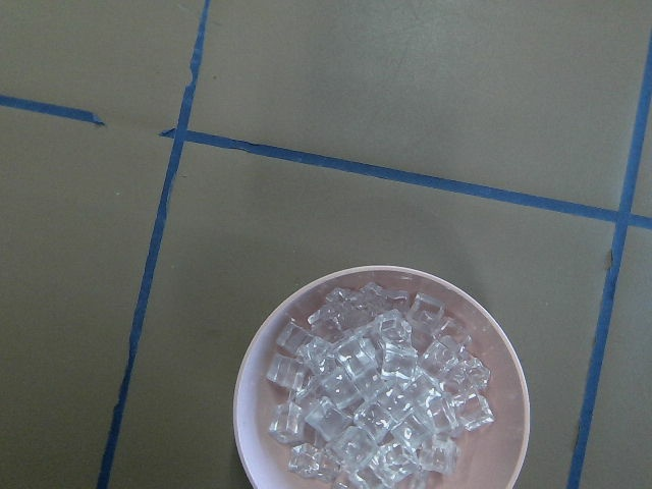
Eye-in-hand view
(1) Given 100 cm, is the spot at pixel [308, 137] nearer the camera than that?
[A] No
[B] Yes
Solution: [B] Yes
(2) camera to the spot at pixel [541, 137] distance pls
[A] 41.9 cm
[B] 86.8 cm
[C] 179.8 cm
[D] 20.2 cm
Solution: [A] 41.9 cm
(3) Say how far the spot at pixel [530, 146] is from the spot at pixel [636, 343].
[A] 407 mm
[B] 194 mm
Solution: [B] 194 mm
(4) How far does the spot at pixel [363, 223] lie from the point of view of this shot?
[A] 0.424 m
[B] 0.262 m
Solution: [A] 0.424 m
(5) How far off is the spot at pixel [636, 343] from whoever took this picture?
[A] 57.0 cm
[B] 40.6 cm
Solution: [B] 40.6 cm
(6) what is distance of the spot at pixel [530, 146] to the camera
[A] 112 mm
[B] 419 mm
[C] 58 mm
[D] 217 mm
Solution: [B] 419 mm
